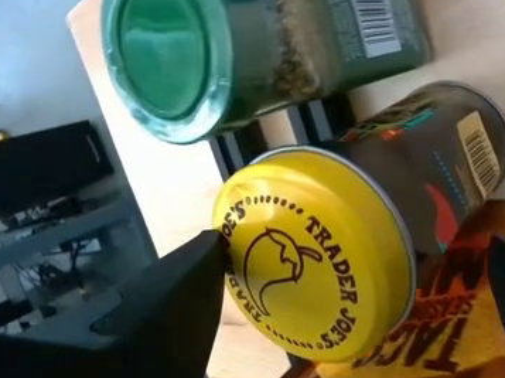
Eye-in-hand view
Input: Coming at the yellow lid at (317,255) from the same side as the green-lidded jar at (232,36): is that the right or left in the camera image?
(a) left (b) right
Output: a
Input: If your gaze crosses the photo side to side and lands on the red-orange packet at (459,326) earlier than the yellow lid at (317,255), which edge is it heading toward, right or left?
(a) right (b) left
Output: b
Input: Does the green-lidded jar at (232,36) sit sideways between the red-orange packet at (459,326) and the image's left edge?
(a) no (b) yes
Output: b
